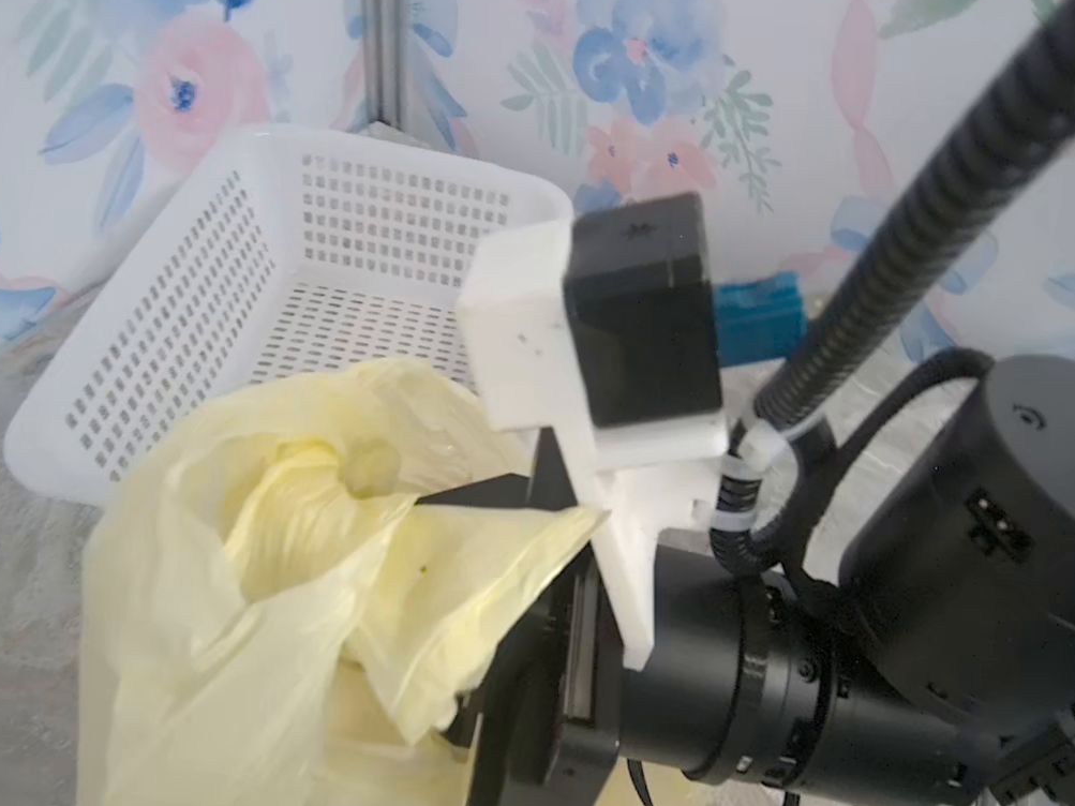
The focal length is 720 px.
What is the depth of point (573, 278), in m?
0.120
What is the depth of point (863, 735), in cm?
17.9
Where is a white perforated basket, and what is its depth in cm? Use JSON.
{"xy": [300, 263], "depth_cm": 59.4}
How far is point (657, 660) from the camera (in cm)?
17.2
